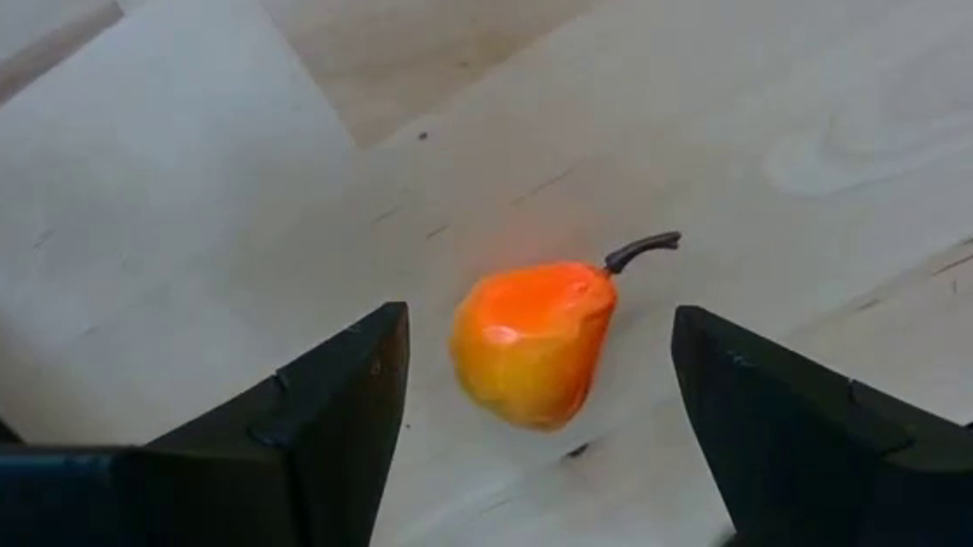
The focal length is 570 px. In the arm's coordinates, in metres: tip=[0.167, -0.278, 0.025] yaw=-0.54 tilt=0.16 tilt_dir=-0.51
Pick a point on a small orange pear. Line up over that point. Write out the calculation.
Small orange pear: pixel (533, 342)
Going straight down, the gripper lands at: (538, 334)
Error right in the image: about -0.003 m
Error up in the image: about 0.003 m
Image right, in the arm's axes = (cos(yaw), sin(yaw)) = (cos(-0.54), sin(-0.54)) = (0.858, -0.514)
Image up, in the arm's axes = (-sin(yaw), cos(yaw)) = (0.514, 0.858)
Move = error right * image right + error up * image up = -0.003 * (0.858, -0.514) + 0.003 * (0.514, 0.858) = (-0.001, 0.004) m
New position = tip + move = (0.167, -0.278) + (-0.001, 0.004) = (0.166, -0.274) m
Distance to move = sqrt((-0.001)^2 + 0.004^2) = 0.004 m
Lined up to begin with (within 0.02 m)? 0.004 < 0.02, so yes
